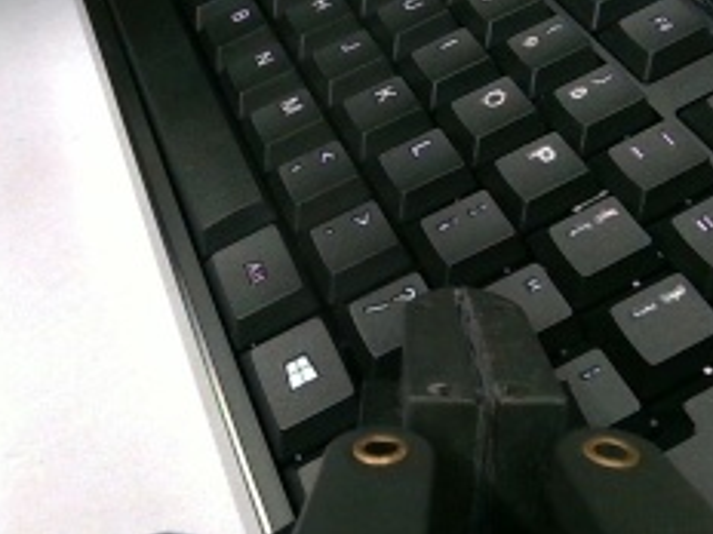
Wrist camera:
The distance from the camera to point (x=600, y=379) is 10.3 centimetres.
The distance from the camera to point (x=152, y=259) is 15.9 centimetres.
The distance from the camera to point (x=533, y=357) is 7.3 centimetres.
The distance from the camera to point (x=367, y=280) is 12.4 centimetres.
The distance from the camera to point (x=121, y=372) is 14.3 centimetres.
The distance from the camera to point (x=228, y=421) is 11.9 centimetres.
